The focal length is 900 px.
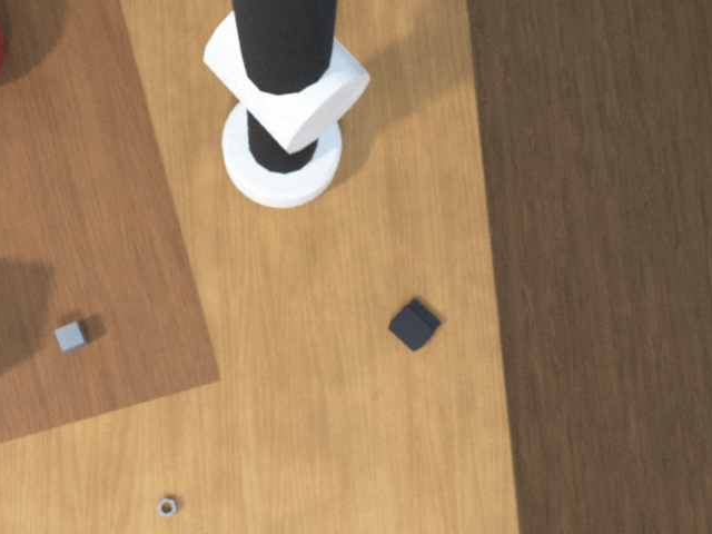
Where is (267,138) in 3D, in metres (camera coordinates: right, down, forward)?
(-0.064, -0.093, 0.656)

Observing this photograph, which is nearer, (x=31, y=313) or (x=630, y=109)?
(x=31, y=313)

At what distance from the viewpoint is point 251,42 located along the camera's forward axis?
1.620ft

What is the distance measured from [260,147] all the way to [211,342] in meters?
0.168

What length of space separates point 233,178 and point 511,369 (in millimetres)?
995

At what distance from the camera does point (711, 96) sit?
5.808ft

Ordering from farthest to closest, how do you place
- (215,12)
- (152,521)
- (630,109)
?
(630,109), (215,12), (152,521)

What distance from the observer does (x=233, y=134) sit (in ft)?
2.422

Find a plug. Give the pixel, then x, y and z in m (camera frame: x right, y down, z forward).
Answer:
(414, 325), at (0.049, 0.049, 0.752)

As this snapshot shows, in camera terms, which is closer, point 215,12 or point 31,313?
point 31,313

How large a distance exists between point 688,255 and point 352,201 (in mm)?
1126

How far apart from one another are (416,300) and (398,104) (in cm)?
17.6

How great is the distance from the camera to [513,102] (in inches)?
67.94

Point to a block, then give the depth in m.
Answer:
[71, 337], 0.712 m

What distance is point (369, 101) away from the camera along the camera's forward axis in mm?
792

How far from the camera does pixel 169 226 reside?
75.3 cm

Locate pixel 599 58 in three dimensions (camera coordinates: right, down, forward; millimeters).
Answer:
(473, -406, 1760)

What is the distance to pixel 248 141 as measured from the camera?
0.715 metres

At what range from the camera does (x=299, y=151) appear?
687 millimetres
